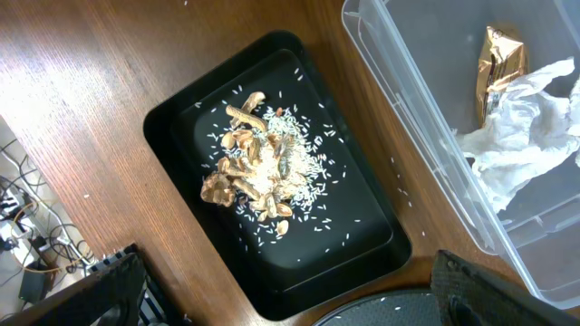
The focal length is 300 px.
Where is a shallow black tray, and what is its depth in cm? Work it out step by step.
Position in the image: (293, 274)
Opposite edges: (212, 70), (340, 292)
Apparent size = sqrt((340 - 212)**2 + (292 - 70)**2) = 256 px
Actual size ~ 28.3 cm
Distance = focal length * actual size / apparent size = 300 * 28.3 / 256 = 33.2 cm
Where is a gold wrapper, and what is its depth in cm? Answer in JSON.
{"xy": [504, 51], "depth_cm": 26.6}
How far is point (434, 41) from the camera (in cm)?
29.6
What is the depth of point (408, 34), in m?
0.298
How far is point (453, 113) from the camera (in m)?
0.307
